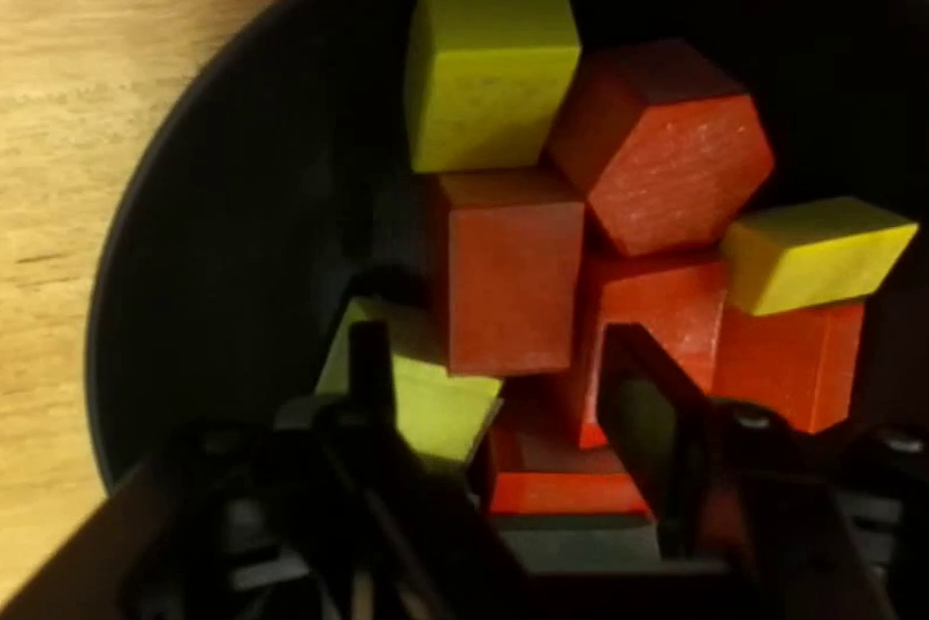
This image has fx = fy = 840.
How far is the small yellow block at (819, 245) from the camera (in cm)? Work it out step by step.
Real span ≈ 2.1 cm
Edges: (811, 201), (830, 303)
Span in pixels = √((830 − 811)² + (303 − 201)²) = 104 px
Depth = focal length × real span ÷ span in pixels = 840 × 2.1 ÷ 104 = 17.0 cm
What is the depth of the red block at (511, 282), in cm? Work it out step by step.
Real span ≈ 4.3 cm
Edges: (508, 170), (514, 375)
Span in pixels = √((514 − 508)² + (375 − 170)²) = 205 px
Depth = focal length × real span ÷ span in pixels = 840 × 4.3 ÷ 205 = 17.6 cm
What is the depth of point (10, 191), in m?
0.196
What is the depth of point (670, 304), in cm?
17.6
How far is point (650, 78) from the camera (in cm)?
16.2
